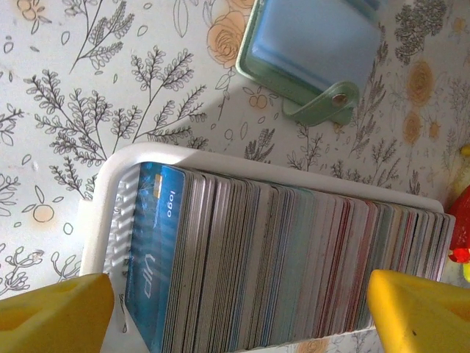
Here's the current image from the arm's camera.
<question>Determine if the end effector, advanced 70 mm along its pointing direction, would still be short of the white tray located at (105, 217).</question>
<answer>Nope.</answer>
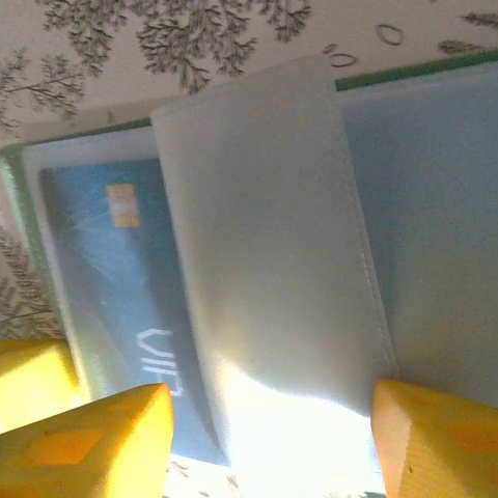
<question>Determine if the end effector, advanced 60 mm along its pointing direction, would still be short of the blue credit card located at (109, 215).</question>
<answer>Nope.</answer>
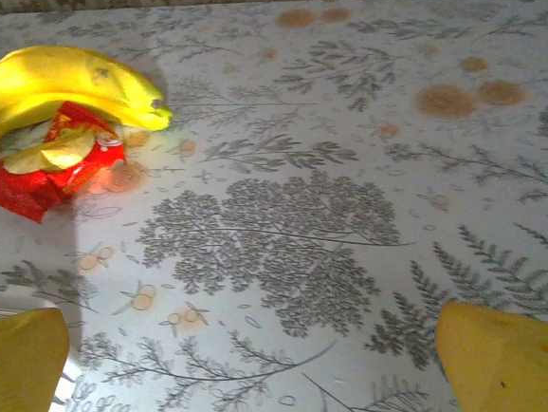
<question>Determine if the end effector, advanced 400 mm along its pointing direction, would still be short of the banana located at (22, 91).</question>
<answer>Nope.</answer>
